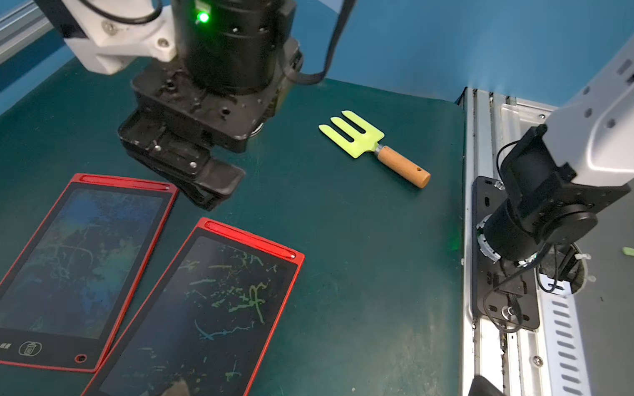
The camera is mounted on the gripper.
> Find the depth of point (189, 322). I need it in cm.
I'd say 28.9 cm.
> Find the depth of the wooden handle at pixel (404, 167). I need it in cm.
I'd say 38.5 cm.
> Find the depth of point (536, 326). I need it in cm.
I'd say 28.4 cm.
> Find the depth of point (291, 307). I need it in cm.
I'd say 29.9 cm.
